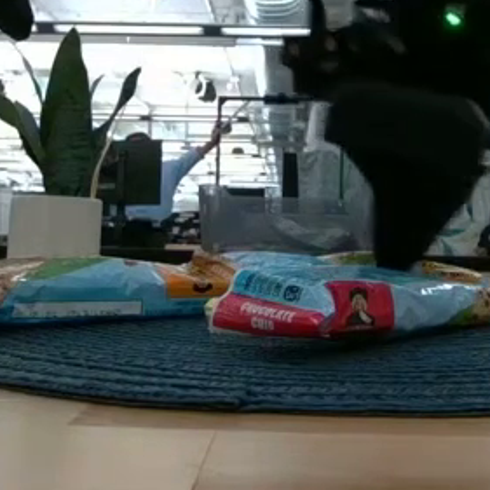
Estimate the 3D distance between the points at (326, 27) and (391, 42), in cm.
3.2
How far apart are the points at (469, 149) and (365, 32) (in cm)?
10.4
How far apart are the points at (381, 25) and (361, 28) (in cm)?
0.9
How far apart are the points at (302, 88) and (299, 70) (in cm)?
2.1
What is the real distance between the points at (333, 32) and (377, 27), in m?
0.03
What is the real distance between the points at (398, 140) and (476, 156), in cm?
2.8
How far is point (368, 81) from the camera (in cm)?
21.4
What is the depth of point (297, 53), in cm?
29.0
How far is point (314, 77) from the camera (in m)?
0.29
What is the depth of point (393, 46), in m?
0.27
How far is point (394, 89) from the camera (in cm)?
20.9
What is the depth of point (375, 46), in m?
0.28
